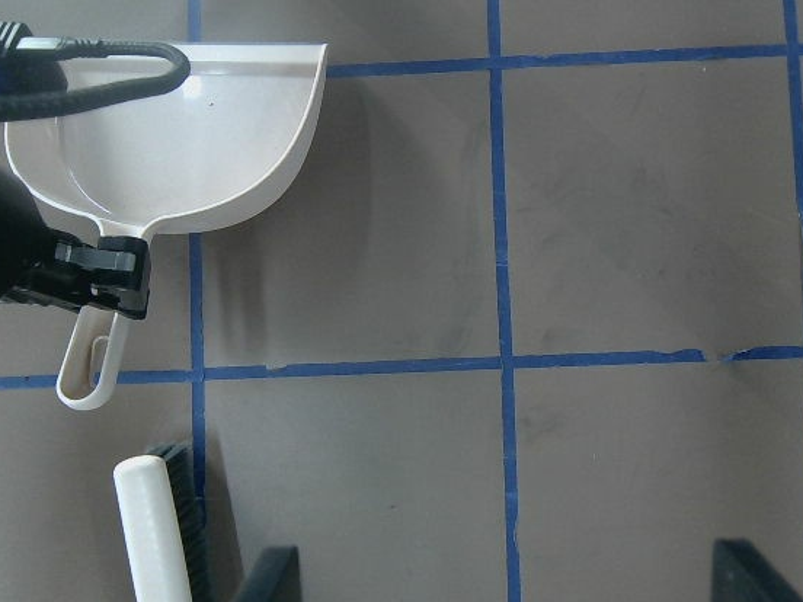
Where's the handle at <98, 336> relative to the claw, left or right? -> Confirmed: left.
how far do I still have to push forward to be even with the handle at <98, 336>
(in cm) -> 27 cm in the pointing direction.
